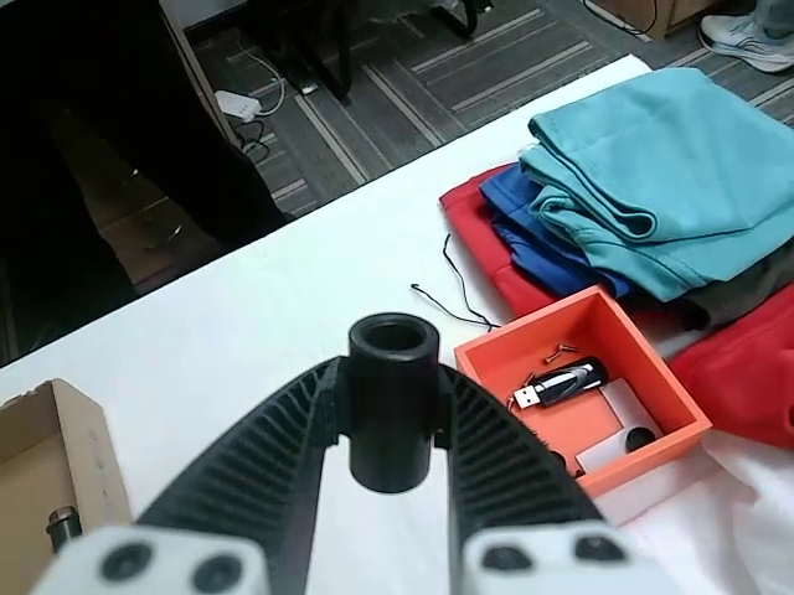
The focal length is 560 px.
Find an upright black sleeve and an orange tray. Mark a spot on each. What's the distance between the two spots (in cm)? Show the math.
Upright black sleeve: pixel (393, 415), depth ≈ 12.8 cm
Orange tray: pixel (634, 356), depth ≈ 32.4 cm
Offset across the image ≈ 13.4 cm
Depth offset = 32.4 − 12.8 = 19.6 cm
Straight-line distance = √(offset across the image² + depth offset²) = √(13.4² + 19.6²) = 23.7 cm
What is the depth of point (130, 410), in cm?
39.9
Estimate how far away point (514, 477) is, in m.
0.095
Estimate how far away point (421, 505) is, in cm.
33.3
